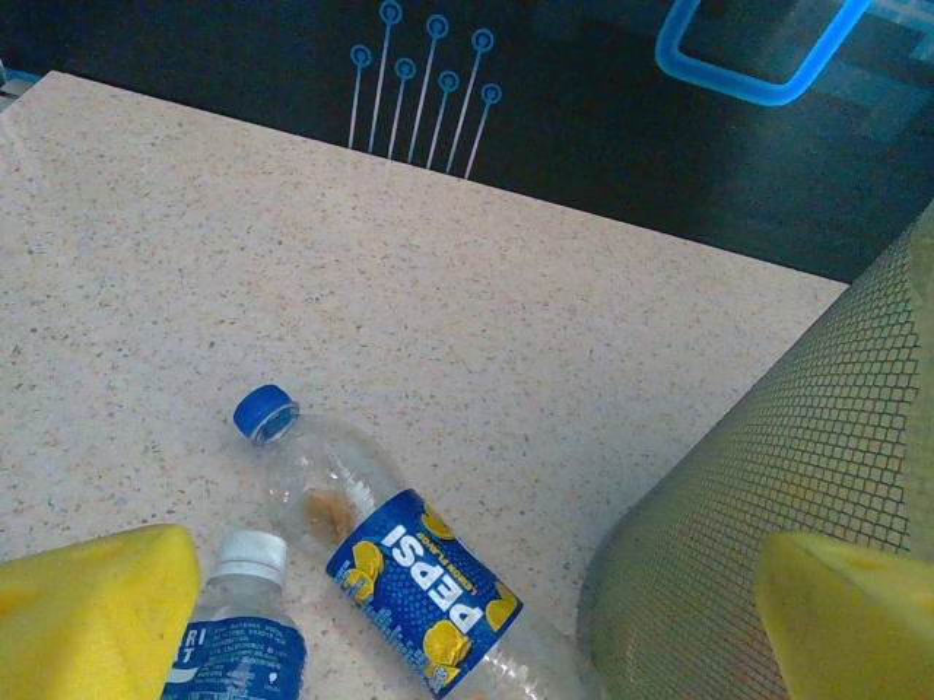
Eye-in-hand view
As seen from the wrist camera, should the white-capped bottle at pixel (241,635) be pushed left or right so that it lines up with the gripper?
right
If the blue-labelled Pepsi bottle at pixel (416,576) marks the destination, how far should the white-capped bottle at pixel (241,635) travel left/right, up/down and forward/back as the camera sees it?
6.4 cm right, 1.0 cm up, 3.3 cm forward
